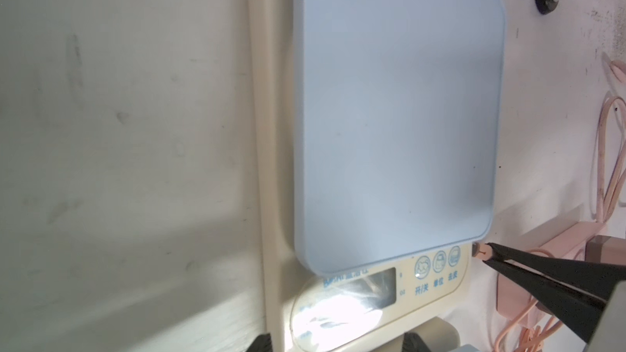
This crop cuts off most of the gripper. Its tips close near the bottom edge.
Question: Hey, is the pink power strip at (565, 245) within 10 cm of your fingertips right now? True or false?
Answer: False

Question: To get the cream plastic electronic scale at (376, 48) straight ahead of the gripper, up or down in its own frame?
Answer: Up

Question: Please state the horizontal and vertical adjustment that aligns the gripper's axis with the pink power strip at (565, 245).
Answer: Right by 24.2 cm and down by 7.9 cm

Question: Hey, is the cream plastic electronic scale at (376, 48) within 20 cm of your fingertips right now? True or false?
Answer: True

